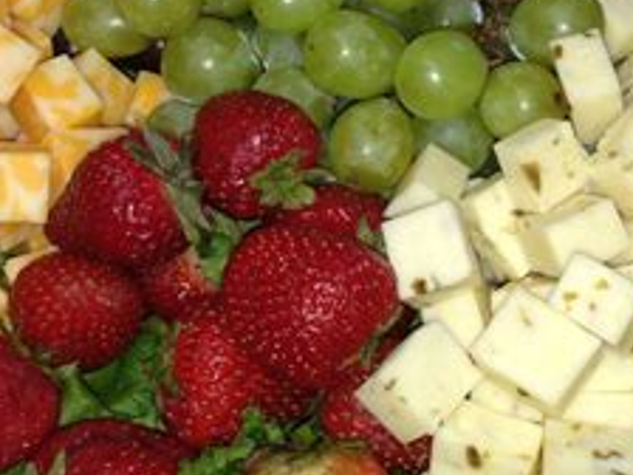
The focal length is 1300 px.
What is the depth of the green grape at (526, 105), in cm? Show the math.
Edge pixels: (478, 112), (558, 84)
Real size ≈ 2.0 cm
Apparent size = √((558 − 478)² + (112 − 84)²) = 85 px
Distance from the camera = focal length × real size / apparent size = 1300 × 2.0 / 85 = 30.6 cm
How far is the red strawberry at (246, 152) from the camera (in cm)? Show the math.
Edge pixels: (190, 147), (321, 147)
Real size ≈ 2.9 cm
Apparent size = 321 − 190 = 131 px
Distance from the camera = focal length × real size / apparent size = 1300 × 2.9 / 131 = 28.8 cm
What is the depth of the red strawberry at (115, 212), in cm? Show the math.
Edge pixels: (85, 155), (148, 269)
Real size ≈ 2.9 cm
Apparent size = √((148 − 85)² + (269 − 155)²) = 130 px
Distance from the camera = focal length × real size / apparent size = 1300 × 2.9 / 130 = 29.0 cm
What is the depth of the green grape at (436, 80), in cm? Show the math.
Edge pixels: (393, 75), (488, 74)
Real size ≈ 2.2 cm
Apparent size = √((488 − 393)² + (75 − 74)²) = 95 px
Distance from the camera = focal length × real size / apparent size = 1300 × 2.2 / 95 = 30.1 cm
